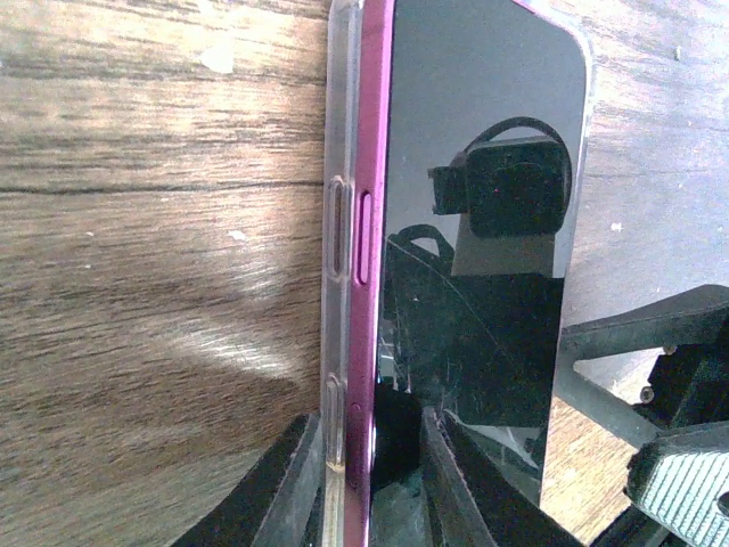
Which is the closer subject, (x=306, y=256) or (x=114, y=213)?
(x=114, y=213)

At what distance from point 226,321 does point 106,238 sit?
2.5cm

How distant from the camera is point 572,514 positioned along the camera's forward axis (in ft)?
0.647

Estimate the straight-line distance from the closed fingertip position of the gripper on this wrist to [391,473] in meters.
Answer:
0.010

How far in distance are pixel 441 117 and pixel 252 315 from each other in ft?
0.180

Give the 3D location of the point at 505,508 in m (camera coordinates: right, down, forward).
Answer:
(0.017, 0.029, 0.056)

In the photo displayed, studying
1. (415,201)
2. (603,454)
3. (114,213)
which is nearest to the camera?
(114,213)

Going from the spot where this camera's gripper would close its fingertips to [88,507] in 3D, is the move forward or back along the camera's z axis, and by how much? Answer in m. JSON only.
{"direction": "back", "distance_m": 0.020}

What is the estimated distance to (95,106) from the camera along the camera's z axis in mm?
66

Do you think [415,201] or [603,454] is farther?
[603,454]

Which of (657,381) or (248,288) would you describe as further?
(657,381)

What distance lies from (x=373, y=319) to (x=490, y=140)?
0.048m

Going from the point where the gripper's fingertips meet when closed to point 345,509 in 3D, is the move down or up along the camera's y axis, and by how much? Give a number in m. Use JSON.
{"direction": "down", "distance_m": 0.017}

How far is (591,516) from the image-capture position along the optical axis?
0.695 feet

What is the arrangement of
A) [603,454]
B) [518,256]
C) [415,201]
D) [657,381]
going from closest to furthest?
[415,201] → [518,256] → [657,381] → [603,454]

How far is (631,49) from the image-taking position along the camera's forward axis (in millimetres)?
158

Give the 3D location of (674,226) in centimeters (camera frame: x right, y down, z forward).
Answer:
(14.6, -2.5, 21.1)

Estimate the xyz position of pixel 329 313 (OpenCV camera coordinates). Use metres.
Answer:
(-0.008, 0.008, 0.095)

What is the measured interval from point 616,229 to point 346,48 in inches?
5.47

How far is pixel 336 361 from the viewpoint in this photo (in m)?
0.096

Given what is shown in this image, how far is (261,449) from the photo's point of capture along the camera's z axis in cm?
9.4

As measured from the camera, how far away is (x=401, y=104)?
0.278 feet

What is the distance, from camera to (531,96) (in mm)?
106

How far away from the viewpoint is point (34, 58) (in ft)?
0.201

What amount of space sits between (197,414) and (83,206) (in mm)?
42

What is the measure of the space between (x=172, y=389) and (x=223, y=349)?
1.1cm

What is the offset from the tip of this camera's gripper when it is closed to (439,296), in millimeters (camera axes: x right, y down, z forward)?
(15, -30, 3)
